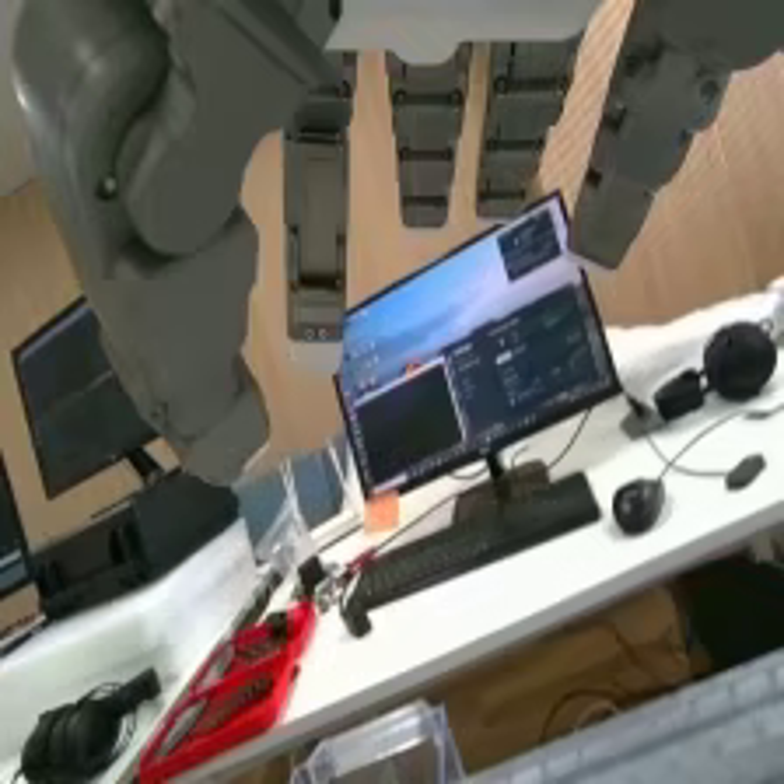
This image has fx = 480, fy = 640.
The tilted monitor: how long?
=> About 52.7 cm.
